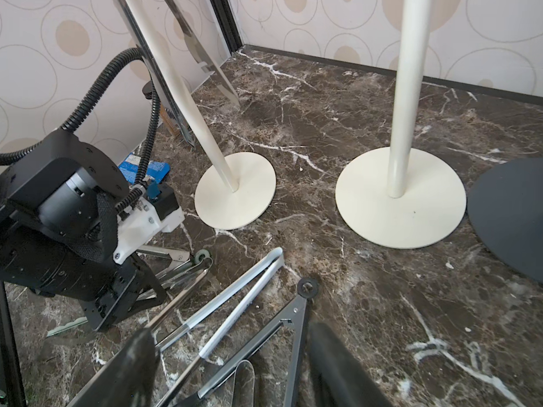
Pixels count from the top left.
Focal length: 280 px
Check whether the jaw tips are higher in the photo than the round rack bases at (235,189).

no

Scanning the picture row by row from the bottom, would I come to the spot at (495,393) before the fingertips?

yes

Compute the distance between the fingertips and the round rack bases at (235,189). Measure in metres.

0.344 m

